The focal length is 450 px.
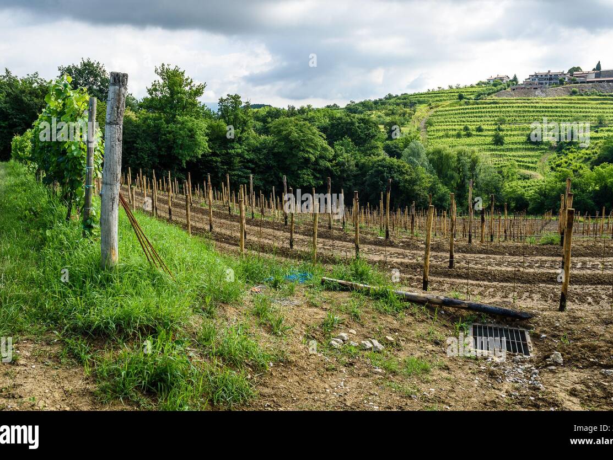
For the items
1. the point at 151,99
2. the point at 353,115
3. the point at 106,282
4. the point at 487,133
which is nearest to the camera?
the point at 106,282

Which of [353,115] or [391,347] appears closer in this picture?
[391,347]

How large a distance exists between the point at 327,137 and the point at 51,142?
150ft

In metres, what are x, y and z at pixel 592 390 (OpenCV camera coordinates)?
(3.37, 1.89, 5.30)

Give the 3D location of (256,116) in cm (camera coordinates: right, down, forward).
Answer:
(-648, -1473, 5914)

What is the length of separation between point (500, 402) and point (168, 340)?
3651 millimetres

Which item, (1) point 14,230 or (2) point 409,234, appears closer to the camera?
(1) point 14,230

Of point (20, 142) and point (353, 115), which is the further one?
point (353, 115)

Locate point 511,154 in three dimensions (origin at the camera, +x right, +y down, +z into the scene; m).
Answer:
(24.99, -9.25, 54.98)

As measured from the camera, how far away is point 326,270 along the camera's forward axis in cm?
992

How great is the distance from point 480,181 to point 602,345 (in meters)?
38.9

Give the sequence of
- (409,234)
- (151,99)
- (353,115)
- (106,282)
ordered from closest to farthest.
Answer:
(106,282)
(409,234)
(151,99)
(353,115)

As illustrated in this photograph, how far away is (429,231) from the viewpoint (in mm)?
9017

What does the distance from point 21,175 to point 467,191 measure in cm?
3832

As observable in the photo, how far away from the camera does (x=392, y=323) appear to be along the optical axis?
712 cm

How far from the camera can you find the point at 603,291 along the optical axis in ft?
32.5

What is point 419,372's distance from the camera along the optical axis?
560 centimetres

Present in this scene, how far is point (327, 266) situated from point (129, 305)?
23.2 ft

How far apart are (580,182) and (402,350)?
38.5m

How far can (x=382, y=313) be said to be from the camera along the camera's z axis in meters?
7.42

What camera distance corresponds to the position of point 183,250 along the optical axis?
7.35 metres

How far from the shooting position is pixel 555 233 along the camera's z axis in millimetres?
18960

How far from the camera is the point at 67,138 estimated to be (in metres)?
7.20
